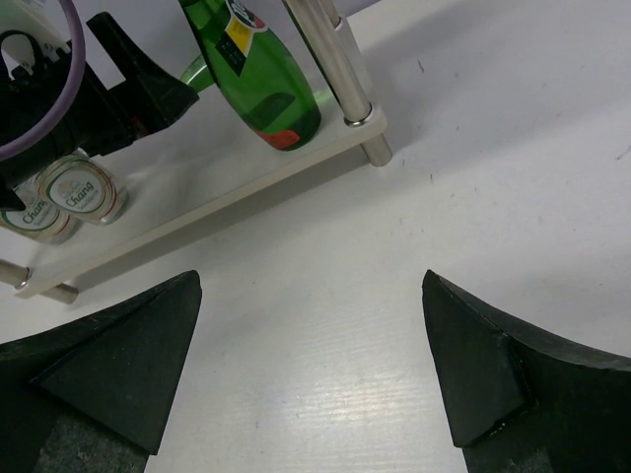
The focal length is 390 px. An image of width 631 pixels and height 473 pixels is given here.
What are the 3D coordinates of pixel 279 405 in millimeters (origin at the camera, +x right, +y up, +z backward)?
(-37, -145, -326)

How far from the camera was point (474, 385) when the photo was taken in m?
0.10

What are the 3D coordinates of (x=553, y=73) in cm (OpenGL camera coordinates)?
(21.7, 15.2, -36.1)

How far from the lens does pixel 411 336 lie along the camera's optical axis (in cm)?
30.6

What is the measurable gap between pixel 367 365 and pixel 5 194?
12.26 inches

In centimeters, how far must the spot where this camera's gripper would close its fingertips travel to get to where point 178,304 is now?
4.8

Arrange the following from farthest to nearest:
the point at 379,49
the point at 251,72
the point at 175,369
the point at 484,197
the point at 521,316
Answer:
1. the point at 379,49
2. the point at 484,197
3. the point at 251,72
4. the point at 521,316
5. the point at 175,369

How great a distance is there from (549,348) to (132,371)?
97 mm

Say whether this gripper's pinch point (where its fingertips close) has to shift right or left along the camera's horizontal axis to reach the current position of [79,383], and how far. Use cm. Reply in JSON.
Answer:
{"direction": "left", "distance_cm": 4.4}

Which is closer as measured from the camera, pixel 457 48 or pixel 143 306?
pixel 143 306

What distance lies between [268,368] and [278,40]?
0.28m

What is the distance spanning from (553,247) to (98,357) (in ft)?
1.00

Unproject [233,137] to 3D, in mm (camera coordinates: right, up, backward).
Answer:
(-99, 107, -424)

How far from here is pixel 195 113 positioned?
487 mm

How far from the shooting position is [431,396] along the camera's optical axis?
279 millimetres

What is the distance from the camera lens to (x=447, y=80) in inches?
16.35

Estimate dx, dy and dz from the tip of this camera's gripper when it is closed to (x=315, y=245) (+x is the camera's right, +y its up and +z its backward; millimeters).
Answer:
(-2, 7, -239)

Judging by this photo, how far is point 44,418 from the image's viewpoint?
68 millimetres

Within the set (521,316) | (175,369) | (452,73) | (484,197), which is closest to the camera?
(175,369)

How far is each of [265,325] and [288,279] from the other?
4.9 cm

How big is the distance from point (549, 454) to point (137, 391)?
9.5 cm

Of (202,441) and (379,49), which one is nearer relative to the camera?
(202,441)

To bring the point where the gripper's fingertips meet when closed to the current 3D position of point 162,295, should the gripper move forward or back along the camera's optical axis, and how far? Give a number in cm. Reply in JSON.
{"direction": "back", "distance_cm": 3.3}

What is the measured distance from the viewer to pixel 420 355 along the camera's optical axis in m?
0.30

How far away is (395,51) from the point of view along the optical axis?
1.555 feet

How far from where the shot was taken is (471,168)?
1.156ft

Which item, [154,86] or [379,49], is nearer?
[154,86]
